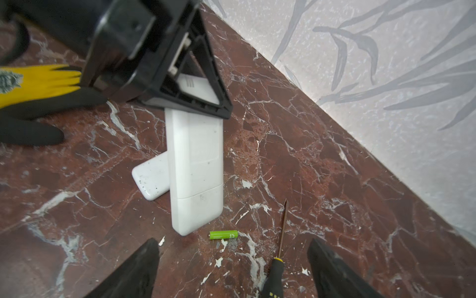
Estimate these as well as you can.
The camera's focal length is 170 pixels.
Slicing the image top to bottom at a point between the marble at pixel (x=78, y=217) and the lime-green battery at pixel (x=217, y=234), would the marble at pixel (x=78, y=217) be in the left or right half? Answer: Left
In the camera image, which way does the gripper travel when it goes straight from the marble at pixel (x=78, y=217) over to the screwdriver at pixel (x=271, y=288): right or left? Answer: Right
